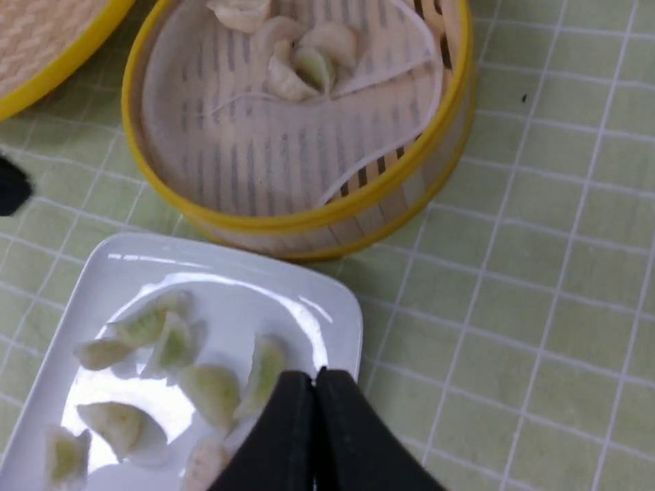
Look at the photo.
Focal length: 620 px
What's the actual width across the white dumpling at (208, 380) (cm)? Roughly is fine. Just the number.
3

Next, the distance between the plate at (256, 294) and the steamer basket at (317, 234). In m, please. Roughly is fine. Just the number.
0.07

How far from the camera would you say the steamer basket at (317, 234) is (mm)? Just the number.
411

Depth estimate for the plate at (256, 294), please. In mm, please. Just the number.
451

